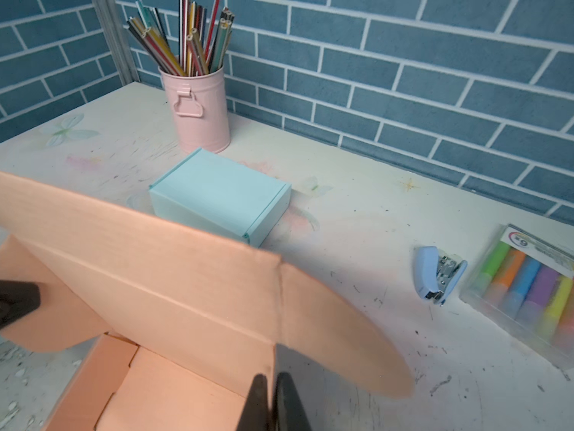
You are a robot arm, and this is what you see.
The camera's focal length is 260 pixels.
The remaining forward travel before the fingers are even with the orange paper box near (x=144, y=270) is two centimetres.
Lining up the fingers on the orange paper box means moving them five centimetres left and three centimetres up.
